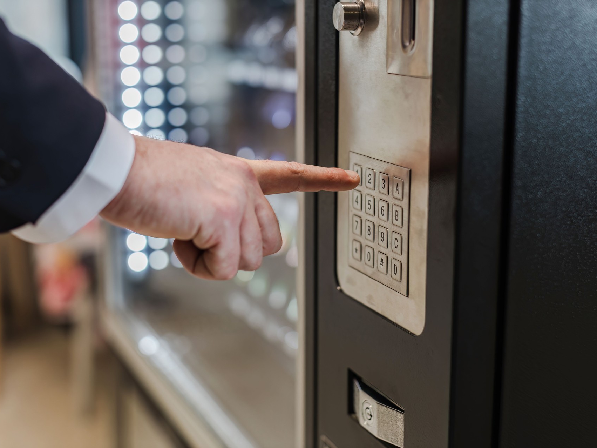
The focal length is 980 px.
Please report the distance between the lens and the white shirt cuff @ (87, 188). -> 65.2 cm
